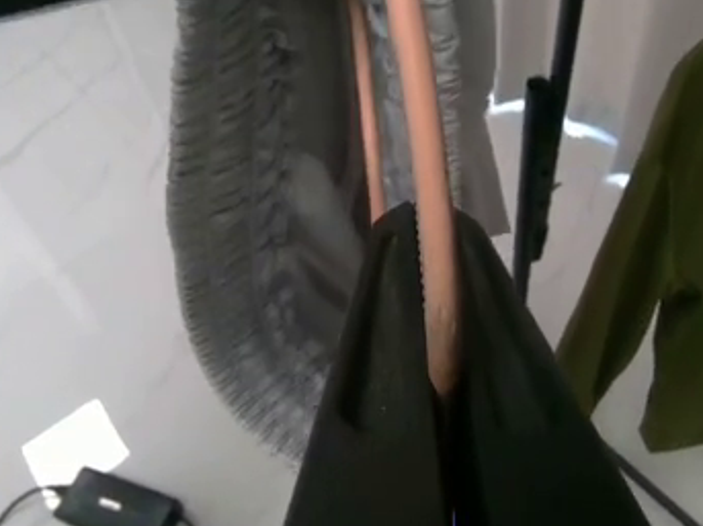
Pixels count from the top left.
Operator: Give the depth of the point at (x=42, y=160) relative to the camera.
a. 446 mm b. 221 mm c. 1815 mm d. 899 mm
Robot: c
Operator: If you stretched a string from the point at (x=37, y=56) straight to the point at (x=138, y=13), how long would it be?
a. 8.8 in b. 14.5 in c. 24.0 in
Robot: b
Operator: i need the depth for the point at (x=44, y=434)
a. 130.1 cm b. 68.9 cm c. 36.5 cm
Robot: a
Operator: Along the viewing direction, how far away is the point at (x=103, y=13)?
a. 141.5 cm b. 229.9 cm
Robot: b
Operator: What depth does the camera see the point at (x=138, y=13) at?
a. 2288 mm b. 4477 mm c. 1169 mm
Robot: a
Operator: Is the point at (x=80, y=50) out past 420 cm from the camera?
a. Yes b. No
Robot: b
